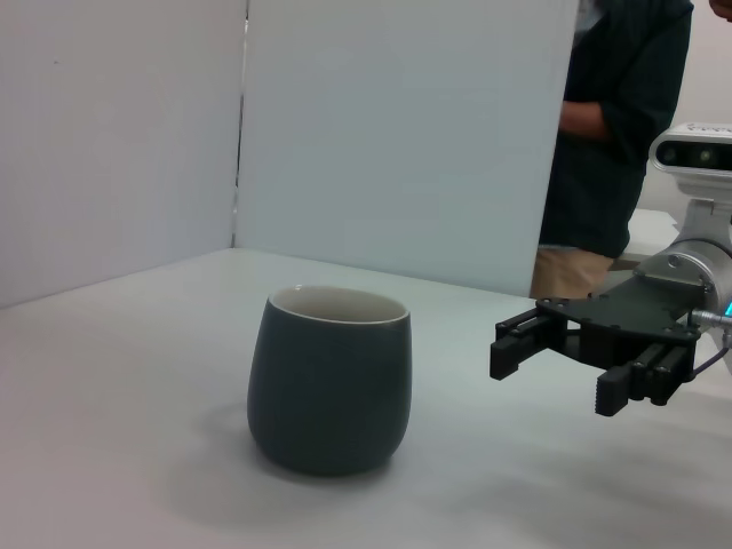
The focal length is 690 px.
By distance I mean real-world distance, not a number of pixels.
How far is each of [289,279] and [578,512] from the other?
0.509 m

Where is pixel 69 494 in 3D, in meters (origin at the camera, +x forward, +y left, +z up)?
(0.341, 0.140, -0.105)

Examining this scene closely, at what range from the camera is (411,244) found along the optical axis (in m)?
0.896

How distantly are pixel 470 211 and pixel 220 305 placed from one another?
34.6 cm

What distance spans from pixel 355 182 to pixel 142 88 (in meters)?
0.293

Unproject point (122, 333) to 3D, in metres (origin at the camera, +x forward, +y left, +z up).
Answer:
(0.578, 0.194, -0.046)

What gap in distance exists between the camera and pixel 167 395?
1.526 feet

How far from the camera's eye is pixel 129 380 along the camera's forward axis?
48.5 centimetres

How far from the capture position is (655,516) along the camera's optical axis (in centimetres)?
37.4

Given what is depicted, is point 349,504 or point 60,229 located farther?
point 60,229

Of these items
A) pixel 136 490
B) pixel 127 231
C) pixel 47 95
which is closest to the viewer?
pixel 136 490

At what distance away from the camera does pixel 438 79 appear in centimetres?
84.9

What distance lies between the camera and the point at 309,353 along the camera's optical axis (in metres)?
0.367

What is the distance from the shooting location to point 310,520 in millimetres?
338

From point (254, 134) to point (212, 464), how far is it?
2.052 feet

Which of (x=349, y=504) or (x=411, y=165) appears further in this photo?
(x=411, y=165)

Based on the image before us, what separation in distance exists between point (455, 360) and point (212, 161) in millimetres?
448

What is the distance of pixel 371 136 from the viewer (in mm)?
887

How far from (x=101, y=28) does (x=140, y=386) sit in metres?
0.360

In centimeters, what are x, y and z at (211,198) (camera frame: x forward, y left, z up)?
(89.0, 18.8, 10.1)

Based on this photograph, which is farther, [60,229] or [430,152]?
[430,152]

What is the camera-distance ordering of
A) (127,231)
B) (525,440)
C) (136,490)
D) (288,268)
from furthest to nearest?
(288,268), (127,231), (525,440), (136,490)

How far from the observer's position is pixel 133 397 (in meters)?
0.458
